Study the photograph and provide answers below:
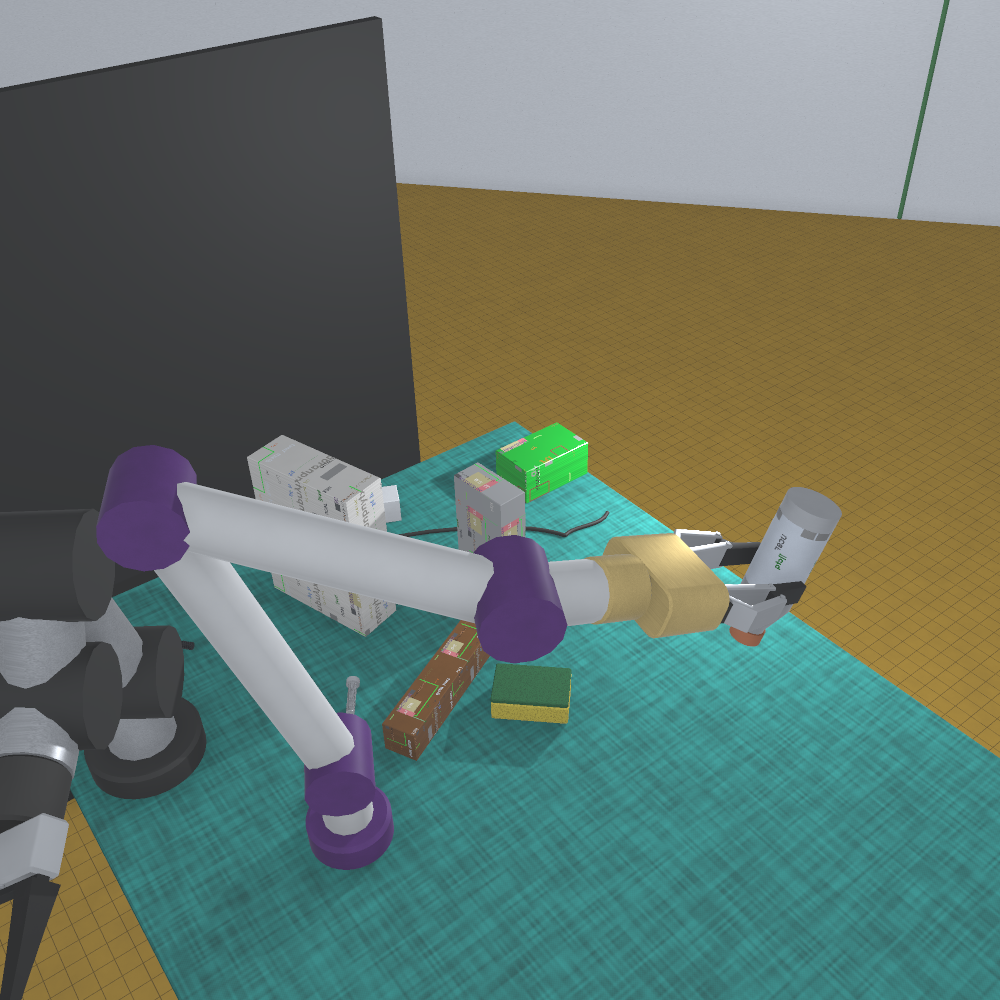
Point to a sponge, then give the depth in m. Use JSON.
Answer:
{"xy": [531, 693], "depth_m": 1.148}

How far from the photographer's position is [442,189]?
4.242 metres

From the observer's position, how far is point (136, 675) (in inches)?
39.80

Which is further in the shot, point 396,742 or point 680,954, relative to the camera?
point 396,742

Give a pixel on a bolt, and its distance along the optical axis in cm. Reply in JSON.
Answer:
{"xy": [351, 695], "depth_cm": 118.0}

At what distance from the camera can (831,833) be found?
3.394ft

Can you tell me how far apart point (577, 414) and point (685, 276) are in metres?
0.953

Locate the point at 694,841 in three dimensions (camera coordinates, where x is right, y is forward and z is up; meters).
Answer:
(0.194, 1.031, -0.340)

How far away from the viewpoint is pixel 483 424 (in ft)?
9.328

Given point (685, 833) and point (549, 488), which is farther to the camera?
point (549, 488)

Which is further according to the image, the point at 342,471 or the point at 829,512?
the point at 342,471

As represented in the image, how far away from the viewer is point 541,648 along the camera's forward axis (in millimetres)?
756

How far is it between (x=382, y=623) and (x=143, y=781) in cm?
34.1

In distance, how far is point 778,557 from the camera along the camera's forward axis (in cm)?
89.0

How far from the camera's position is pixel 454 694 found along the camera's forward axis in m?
1.167

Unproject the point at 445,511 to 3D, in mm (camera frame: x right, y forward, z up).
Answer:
(-77, 1466, -16)

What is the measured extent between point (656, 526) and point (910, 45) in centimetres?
289.2

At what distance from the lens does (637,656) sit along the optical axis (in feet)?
4.046

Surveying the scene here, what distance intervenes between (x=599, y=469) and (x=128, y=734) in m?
1.753
